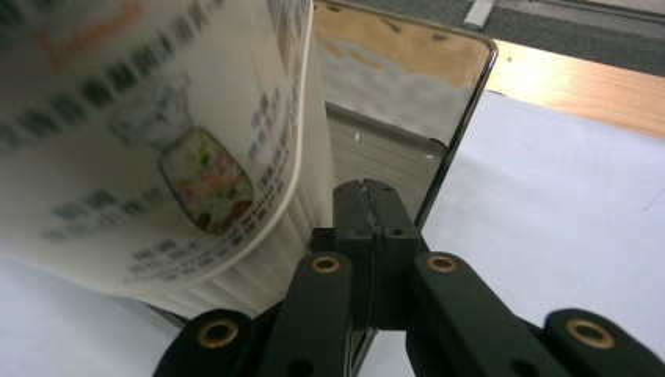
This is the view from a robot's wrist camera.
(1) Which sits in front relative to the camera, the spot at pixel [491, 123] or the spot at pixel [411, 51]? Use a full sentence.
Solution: The spot at pixel [491, 123] and the spot at pixel [411, 51] differ in depth, and the closer of them is the spot at pixel [411, 51].
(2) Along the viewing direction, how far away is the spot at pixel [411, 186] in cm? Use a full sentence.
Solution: The photo places the spot at pixel [411, 186] at a depth of 19.7 cm.
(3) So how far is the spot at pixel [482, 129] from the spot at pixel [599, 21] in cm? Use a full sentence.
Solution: A string stretched from the spot at pixel [482, 129] to the spot at pixel [599, 21] would measure 137.5 cm.
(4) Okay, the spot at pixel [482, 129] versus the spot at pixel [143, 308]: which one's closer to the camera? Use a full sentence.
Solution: In the comparison between the spot at pixel [482, 129] and the spot at pixel [143, 308], the closer to the camera is the spot at pixel [143, 308].
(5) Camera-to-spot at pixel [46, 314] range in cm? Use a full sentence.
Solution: By my estimate, the spot at pixel [46, 314] is 17.6 cm from the camera.
